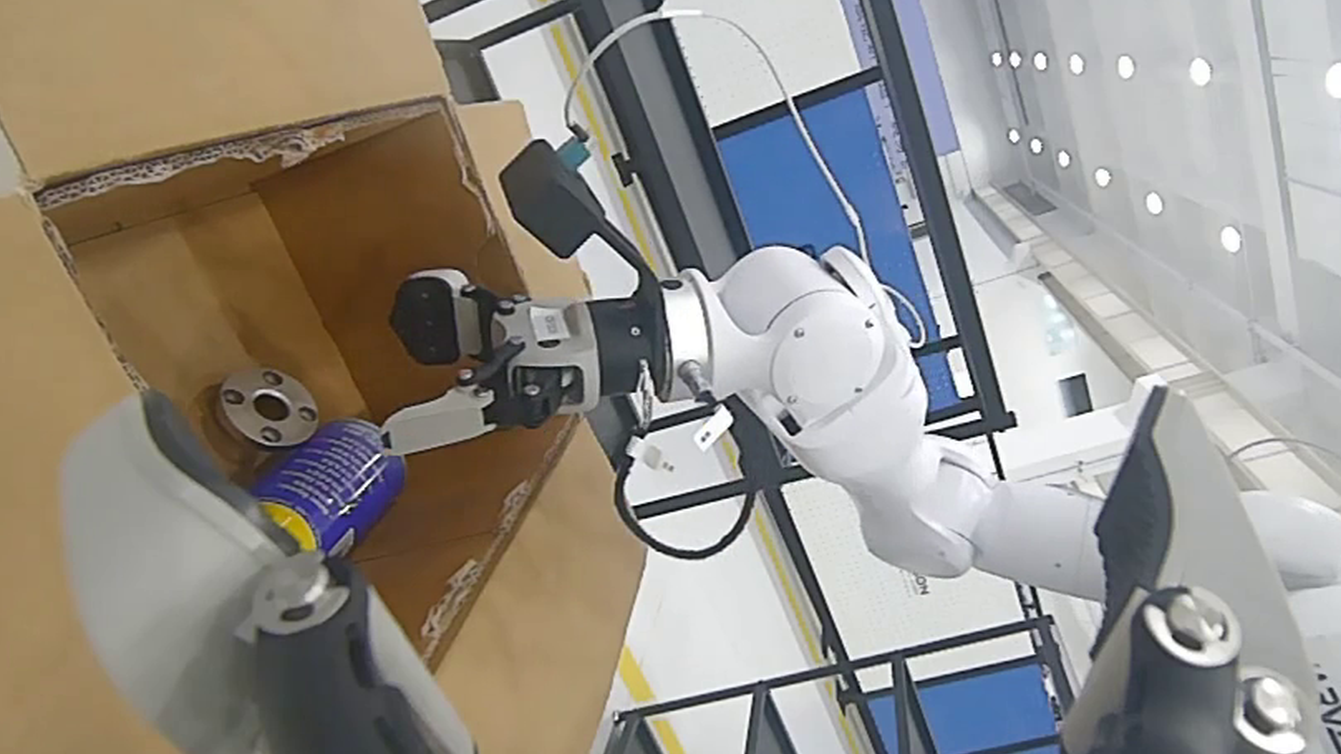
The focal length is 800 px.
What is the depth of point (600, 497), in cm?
55.5
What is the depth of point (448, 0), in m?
1.006
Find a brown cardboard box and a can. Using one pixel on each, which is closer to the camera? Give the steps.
Brown cardboard box: pixel (201, 55), depth ≈ 29.9 cm
Can: pixel (340, 479), depth ≈ 45.1 cm
Comparison: 29.9 < 45.1
Closer: brown cardboard box
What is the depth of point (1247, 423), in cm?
559.8
